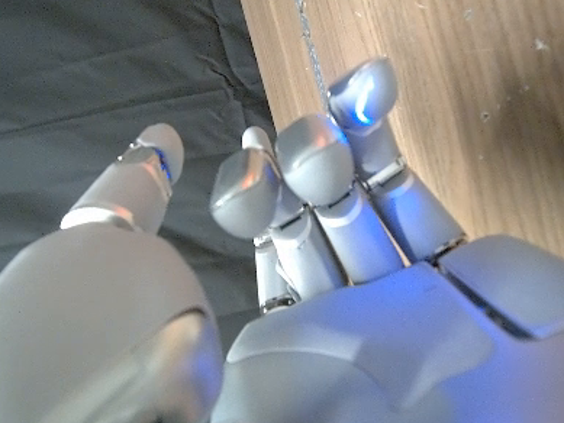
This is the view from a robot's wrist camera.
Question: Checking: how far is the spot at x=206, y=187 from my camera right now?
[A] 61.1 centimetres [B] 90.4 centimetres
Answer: [A] 61.1 centimetres

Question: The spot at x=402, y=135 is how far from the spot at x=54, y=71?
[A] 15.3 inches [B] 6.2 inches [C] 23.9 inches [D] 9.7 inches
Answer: [C] 23.9 inches

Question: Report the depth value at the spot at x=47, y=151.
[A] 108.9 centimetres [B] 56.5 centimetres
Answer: [B] 56.5 centimetres

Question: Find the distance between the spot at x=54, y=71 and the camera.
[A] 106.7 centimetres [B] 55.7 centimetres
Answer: [B] 55.7 centimetres

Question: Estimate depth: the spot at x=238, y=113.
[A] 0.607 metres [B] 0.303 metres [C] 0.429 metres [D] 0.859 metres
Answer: [A] 0.607 metres

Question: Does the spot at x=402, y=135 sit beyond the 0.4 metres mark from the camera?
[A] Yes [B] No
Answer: [B] No

